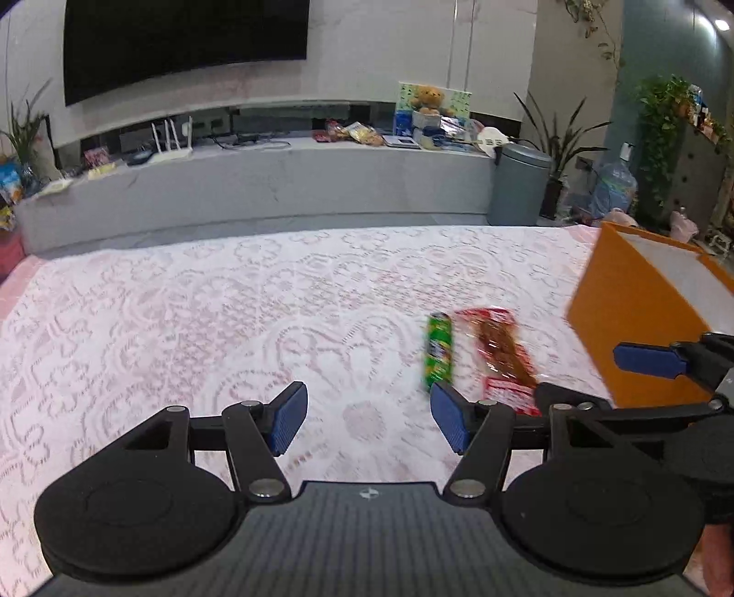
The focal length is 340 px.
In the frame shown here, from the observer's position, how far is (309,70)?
4.031 feet

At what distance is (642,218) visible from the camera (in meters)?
1.867

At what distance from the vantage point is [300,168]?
128.2cm

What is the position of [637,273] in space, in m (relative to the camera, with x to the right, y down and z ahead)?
(0.225, -0.029, 0.219)

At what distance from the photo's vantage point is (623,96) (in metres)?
1.421

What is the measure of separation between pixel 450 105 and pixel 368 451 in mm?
1654

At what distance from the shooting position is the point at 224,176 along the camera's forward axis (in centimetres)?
122.3

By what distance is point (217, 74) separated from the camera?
1.133 m

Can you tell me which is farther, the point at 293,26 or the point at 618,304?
the point at 293,26

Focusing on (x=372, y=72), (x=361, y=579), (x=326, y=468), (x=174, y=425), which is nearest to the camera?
(x=361, y=579)

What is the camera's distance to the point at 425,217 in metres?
1.491

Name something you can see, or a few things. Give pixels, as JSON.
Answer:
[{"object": "lace-covered table", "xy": [184, 321]}]

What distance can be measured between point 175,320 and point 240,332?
7.4 cm

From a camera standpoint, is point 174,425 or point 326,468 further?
point 326,468

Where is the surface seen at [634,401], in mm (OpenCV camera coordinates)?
(222, 78, 213)

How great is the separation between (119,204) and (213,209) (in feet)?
1.474

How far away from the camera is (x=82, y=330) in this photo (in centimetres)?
26.6

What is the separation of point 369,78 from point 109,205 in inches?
50.79
